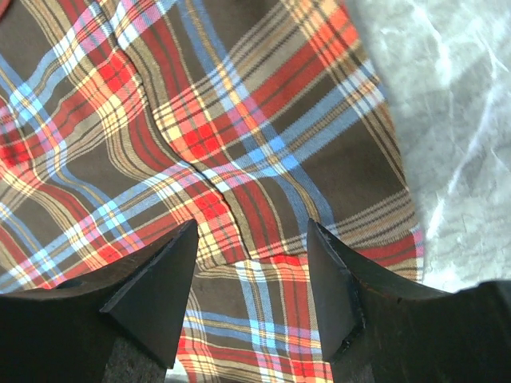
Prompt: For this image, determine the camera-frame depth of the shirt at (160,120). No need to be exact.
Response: 8 inches

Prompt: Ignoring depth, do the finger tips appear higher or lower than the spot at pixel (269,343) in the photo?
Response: higher

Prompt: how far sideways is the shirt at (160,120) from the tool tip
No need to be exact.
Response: left: 2 inches

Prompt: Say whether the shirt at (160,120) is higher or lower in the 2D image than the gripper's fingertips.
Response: higher

